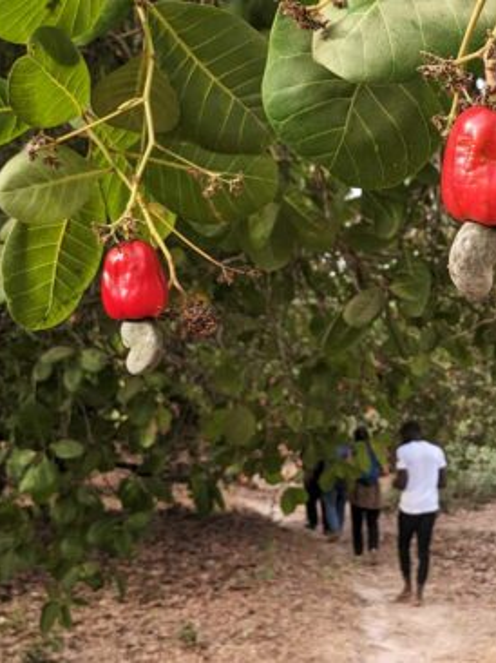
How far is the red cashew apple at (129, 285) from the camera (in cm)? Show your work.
Edge pixels: (133, 238), (133, 321)
True span ≈ 7.1 cm
Span in the image = 321 - 238 = 83 px
Focal length ≈ 1100 px
Distance from the camera = focal length · true span / span in the image = 1100 · 7.1 / 83 = 94.1 cm
